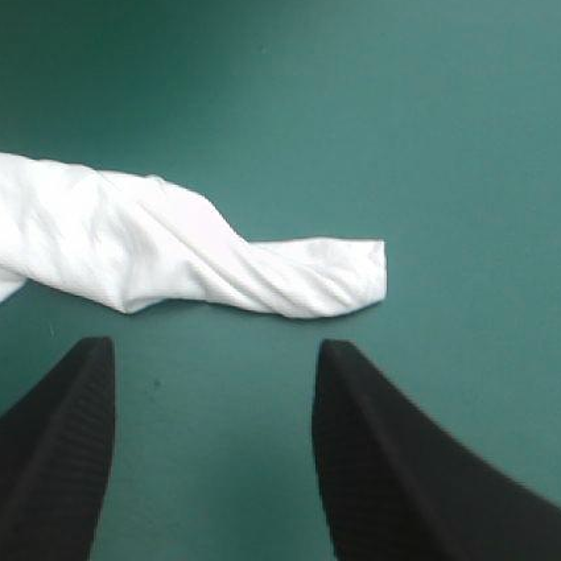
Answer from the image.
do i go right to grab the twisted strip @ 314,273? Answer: Yes
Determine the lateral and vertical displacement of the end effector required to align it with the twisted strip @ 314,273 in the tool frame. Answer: Right 2.4 inches and down 3.9 inches
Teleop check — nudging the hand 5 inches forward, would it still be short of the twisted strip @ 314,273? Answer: Yes
